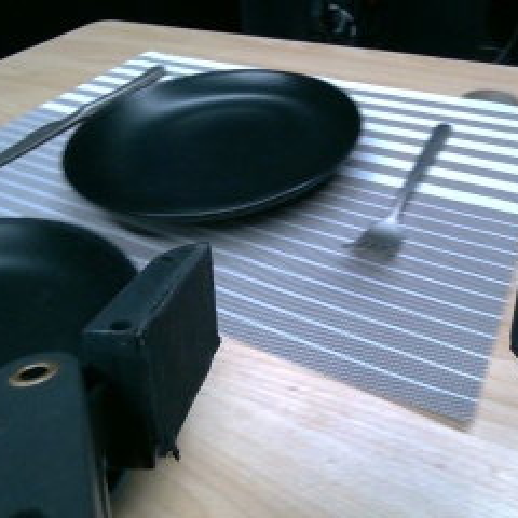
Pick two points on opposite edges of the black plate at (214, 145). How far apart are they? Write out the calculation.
Real span ≈ 19.9 cm
Edge pixels: (67, 175), (359, 117)
Apparent span = √((359 - 67)² + (175 - 117)²) = 298 px
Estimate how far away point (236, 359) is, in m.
0.222
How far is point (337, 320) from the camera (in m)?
0.236
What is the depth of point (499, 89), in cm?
42.0
